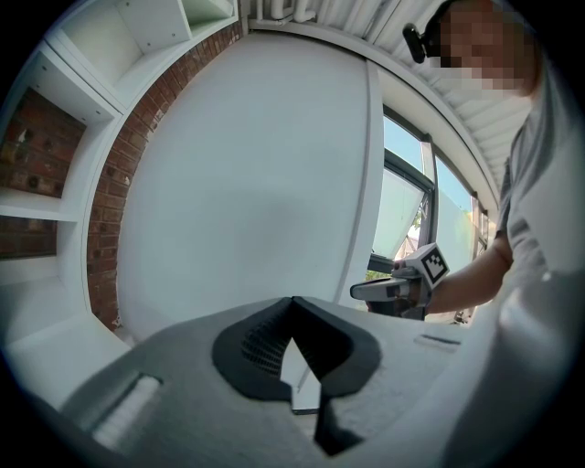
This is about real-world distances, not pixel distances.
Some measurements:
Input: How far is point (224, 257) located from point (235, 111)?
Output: Best guess: 0.648 m.
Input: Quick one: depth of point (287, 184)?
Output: I'd say 0.512 m.
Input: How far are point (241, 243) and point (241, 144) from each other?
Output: Straight line: 0.398 m.
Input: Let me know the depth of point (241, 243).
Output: Estimated at 0.487 m.
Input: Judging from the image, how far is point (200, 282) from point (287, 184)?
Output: Roughly 0.511 m.
